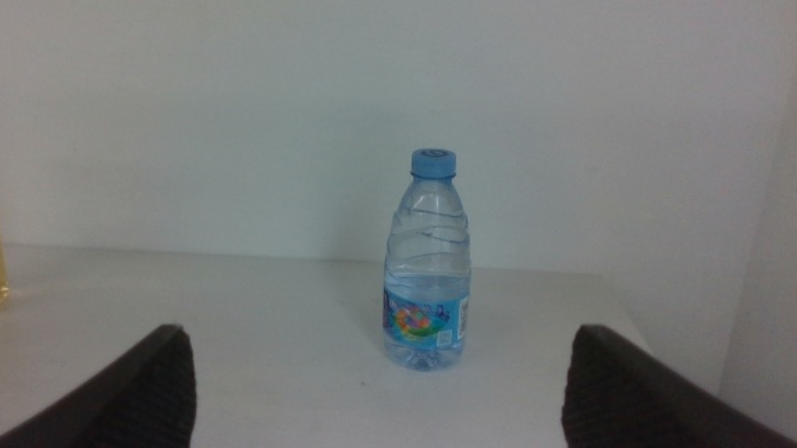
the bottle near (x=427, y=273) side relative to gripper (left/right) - right
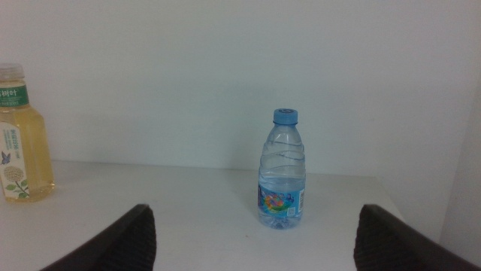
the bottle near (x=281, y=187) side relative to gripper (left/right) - right
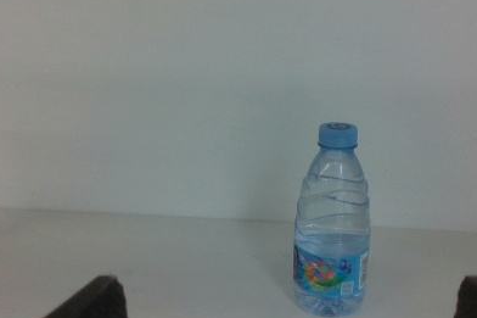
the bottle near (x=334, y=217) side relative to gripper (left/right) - right
